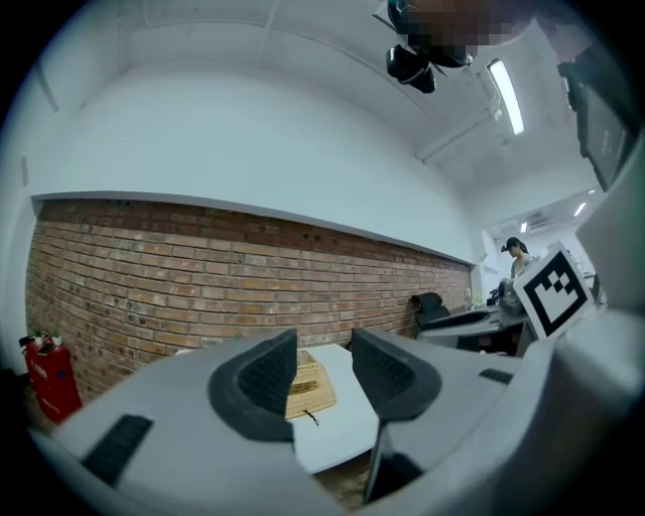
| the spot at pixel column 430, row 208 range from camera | 1431 mm. |
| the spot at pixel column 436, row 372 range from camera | 37 mm. |
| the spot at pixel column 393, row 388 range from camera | 53 mm. |
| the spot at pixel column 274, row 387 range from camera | 70 mm. |
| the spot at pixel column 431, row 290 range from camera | 1370 mm. |
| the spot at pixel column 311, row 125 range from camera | 881 mm. |
